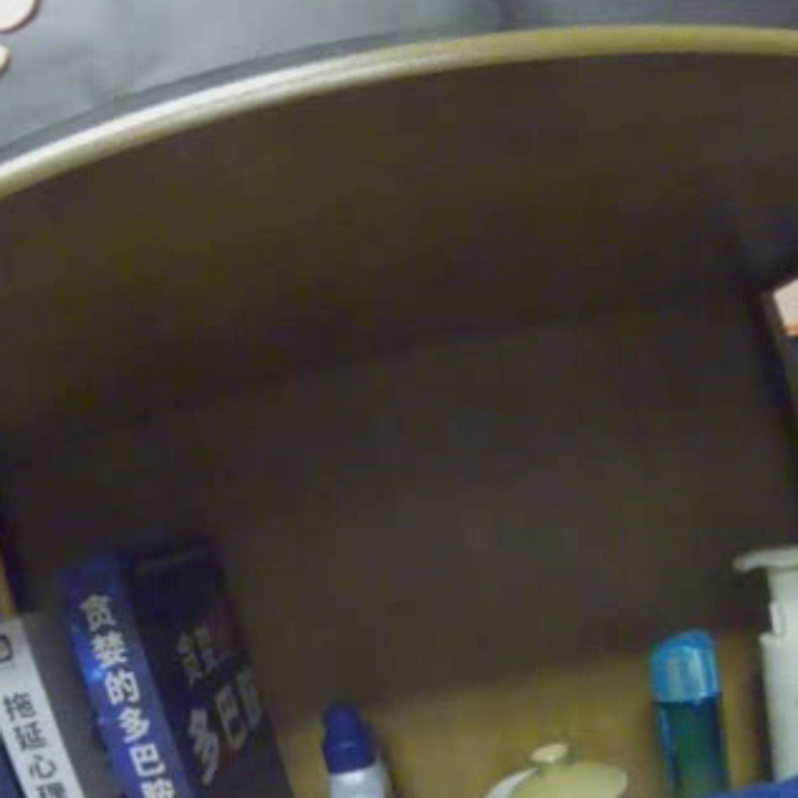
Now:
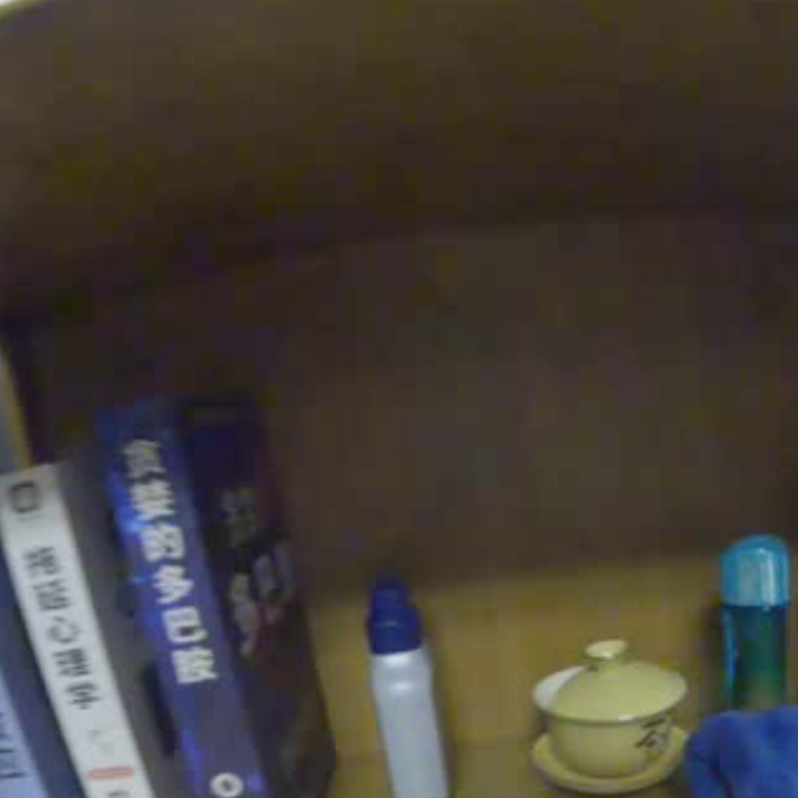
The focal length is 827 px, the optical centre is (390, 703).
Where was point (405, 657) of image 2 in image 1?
[360, 774]
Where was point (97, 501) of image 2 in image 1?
[63, 650]
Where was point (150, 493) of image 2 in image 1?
[107, 644]
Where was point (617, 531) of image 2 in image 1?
[558, 634]
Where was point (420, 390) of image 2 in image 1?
[360, 515]
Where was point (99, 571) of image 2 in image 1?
[70, 714]
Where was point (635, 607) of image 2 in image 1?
[583, 705]
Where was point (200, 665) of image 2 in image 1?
[165, 795]
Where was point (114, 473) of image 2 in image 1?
[75, 626]
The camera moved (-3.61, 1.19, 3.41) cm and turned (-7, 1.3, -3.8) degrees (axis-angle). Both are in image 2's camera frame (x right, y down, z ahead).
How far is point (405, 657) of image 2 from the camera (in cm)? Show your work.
Same point in image 1: (360, 774)
Lens distortion: too large to triangulate
Depth by eye ~ 41.6 cm
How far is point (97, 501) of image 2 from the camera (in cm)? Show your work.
Same point in image 1: (63, 650)
Lens distortion: too large to triangulate
Depth by eye ~ 35.1 cm
